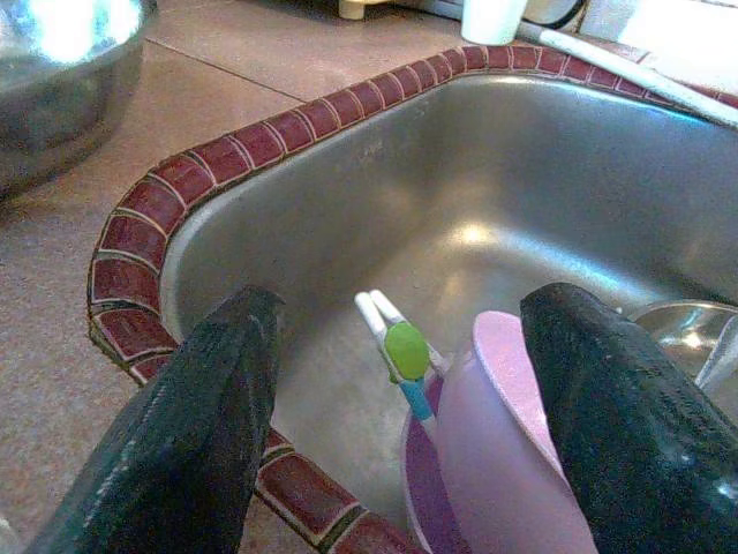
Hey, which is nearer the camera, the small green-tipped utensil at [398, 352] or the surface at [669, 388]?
The surface at [669, 388]
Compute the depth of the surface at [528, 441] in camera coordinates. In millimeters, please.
136 mm
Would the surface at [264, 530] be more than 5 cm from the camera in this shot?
Yes
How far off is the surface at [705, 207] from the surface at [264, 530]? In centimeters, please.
32.9 cm
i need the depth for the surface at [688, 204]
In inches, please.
11.9 in
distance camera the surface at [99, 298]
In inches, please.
4.6 in
